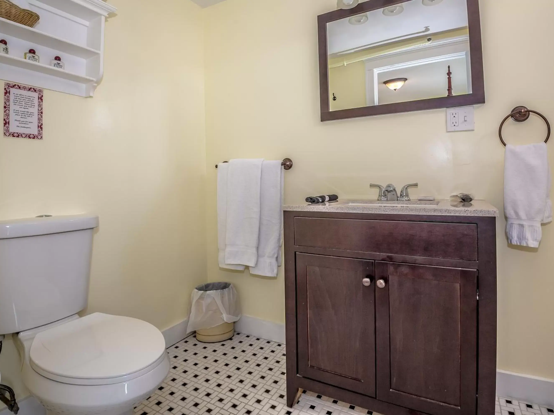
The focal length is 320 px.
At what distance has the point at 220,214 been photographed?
1892mm

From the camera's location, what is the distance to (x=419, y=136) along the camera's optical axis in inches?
58.4

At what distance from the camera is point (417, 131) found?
1485 mm

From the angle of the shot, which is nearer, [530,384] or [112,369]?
[112,369]

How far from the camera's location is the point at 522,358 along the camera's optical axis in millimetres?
1333

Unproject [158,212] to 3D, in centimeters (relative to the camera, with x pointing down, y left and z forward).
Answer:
(3, 67, 182)

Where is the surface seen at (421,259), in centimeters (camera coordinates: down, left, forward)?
(18, -49, 107)

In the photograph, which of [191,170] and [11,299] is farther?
[191,170]

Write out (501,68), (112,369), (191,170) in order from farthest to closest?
(191,170) → (501,68) → (112,369)

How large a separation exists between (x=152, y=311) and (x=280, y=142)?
1.20 meters

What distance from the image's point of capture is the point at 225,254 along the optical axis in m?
1.82

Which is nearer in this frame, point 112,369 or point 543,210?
point 112,369

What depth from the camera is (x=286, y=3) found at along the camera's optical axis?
5.92ft

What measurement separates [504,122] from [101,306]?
2.00 m

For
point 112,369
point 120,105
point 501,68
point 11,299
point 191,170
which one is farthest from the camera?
point 191,170

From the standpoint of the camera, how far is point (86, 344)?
1.06 m

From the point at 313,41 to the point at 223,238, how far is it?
3.97 feet

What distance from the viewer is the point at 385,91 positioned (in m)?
1.54

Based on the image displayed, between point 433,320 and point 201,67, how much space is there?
1970mm

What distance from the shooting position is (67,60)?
1.41 m

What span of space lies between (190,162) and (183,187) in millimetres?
172

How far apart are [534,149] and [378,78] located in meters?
0.74

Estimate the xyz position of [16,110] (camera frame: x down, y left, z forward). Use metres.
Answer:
(-0.37, 1.00, 1.25)
